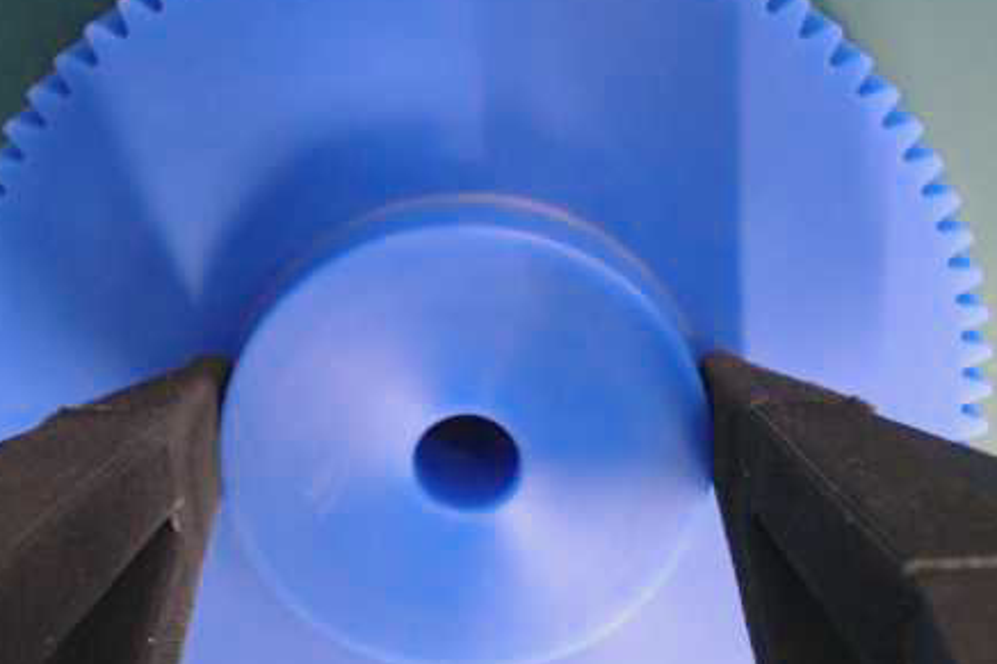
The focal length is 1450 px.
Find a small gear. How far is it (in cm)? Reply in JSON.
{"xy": [464, 466], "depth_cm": 16.8}
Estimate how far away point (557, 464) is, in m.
0.161
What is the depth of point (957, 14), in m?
0.175
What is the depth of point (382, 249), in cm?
15.4
